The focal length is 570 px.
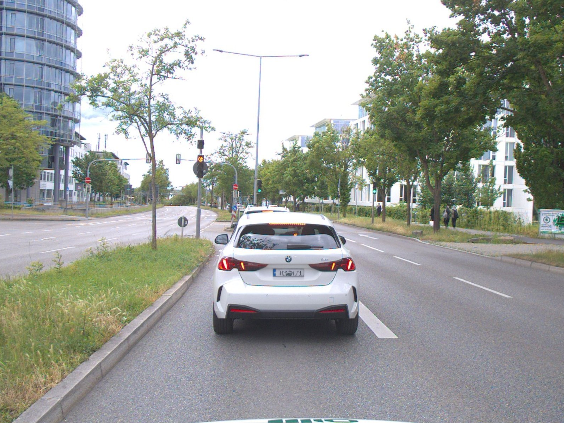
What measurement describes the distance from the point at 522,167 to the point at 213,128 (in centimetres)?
2344

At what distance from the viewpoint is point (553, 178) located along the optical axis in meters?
31.6

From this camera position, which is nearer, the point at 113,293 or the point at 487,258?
the point at 113,293

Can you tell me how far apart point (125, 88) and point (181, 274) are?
683 cm

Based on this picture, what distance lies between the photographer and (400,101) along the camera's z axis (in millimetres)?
30078

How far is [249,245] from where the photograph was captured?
6.34m

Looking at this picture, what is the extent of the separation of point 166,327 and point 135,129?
9374 mm

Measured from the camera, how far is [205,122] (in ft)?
51.6

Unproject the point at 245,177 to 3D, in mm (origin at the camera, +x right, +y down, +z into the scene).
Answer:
(-4136, -3634, 64746)

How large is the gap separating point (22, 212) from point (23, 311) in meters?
53.5

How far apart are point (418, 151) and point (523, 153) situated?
5823 mm

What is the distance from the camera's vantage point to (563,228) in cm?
2981

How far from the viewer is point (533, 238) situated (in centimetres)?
2974

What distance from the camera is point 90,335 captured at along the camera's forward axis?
19.3 ft

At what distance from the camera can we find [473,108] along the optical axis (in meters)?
19.7

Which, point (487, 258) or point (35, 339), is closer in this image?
point (35, 339)

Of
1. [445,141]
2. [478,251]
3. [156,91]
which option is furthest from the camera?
[445,141]

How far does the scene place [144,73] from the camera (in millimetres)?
15537

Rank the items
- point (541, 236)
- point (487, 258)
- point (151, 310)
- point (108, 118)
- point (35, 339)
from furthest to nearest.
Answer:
point (541, 236), point (487, 258), point (108, 118), point (151, 310), point (35, 339)

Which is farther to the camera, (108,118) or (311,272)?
(108,118)

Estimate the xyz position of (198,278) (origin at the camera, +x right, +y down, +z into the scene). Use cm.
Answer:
(-184, 141, 1264)

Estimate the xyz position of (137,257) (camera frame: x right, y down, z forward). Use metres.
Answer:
(-3.52, 1.08, 13.89)

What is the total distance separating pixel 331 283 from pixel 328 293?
13cm
